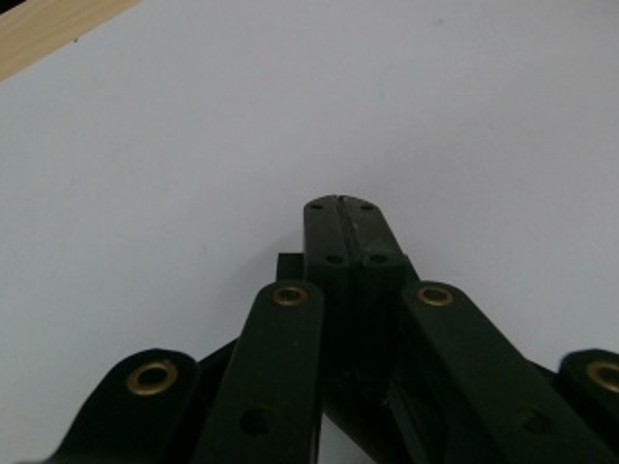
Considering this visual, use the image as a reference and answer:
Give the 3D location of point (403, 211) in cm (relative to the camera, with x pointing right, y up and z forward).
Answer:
(2.8, 0.6, 12.7)

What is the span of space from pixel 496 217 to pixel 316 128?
0.215 feet

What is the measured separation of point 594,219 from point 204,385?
11.2 cm

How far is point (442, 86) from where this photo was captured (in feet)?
0.475

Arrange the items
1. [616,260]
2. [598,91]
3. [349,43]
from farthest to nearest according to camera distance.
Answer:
[349,43] → [598,91] → [616,260]

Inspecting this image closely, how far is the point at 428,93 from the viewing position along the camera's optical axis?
0.144m

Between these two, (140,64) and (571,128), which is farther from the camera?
(140,64)

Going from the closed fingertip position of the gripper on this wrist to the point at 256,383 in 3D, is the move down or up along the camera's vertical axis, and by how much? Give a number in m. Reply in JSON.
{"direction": "down", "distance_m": 0.018}

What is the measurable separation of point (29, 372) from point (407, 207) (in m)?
0.123

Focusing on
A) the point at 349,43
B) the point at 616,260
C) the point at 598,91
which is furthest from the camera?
the point at 349,43

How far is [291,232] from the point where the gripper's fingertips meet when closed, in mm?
24

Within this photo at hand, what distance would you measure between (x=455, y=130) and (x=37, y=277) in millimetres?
146

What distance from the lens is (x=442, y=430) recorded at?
0.200 feet

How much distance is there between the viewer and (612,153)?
12.4 cm

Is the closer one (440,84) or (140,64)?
(440,84)

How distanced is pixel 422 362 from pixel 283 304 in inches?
0.96

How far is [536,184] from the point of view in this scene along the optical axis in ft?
0.405

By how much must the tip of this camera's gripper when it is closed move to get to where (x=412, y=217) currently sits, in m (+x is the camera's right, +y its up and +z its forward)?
(0.021, 0.006, 0.014)

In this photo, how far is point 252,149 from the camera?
0.146 metres

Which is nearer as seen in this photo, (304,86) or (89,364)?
(89,364)

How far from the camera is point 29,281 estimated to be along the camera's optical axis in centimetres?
13.9

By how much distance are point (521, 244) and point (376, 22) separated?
10.3 cm

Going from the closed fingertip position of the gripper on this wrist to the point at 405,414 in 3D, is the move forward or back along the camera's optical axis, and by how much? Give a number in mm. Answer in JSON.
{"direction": "back", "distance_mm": 37}

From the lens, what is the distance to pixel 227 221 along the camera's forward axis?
0.135 m

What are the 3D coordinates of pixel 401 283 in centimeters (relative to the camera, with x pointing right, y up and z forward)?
(1.7, -1.0, 7.9)

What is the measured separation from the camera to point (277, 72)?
16.1 cm

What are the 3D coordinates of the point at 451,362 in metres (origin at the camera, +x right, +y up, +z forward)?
(0.020, -0.018, 0.058)
